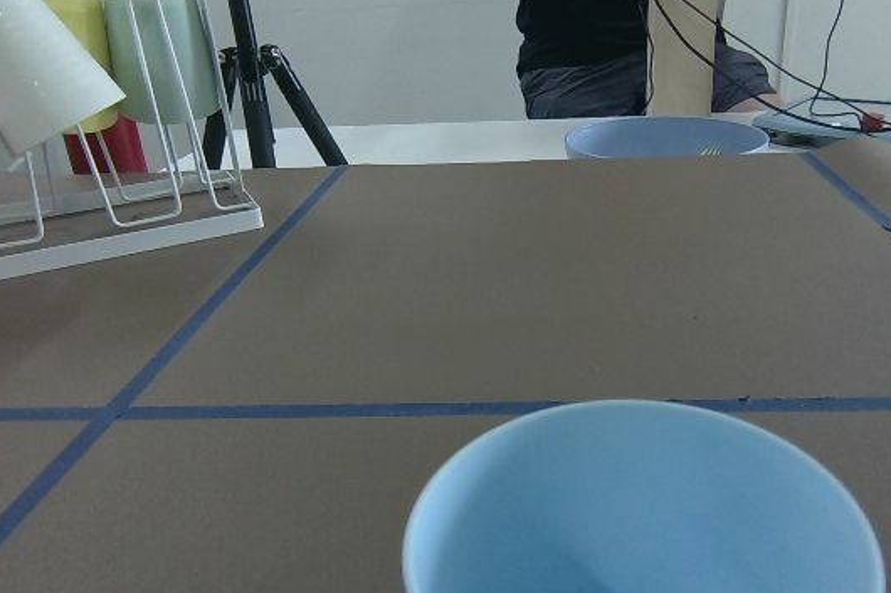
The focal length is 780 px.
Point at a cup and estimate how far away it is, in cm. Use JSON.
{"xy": [658, 511], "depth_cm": 16.4}
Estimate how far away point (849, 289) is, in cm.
41.7
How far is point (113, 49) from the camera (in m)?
0.518
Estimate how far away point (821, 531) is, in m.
0.143
